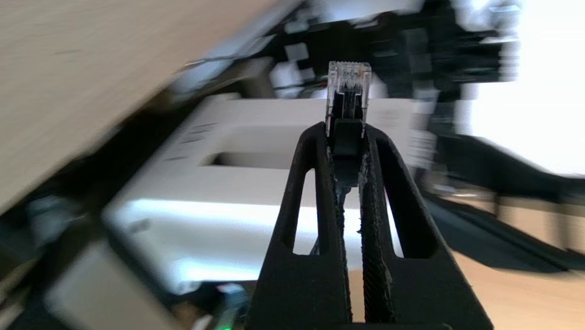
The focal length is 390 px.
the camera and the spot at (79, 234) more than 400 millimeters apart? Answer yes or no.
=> No.
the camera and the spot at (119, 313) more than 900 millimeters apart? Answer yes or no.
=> No.
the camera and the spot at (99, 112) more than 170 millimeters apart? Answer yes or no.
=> Yes.
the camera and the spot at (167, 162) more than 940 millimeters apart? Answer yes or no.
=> No.
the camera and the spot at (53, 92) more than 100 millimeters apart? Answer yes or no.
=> Yes.
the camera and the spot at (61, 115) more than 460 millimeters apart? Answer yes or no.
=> No.
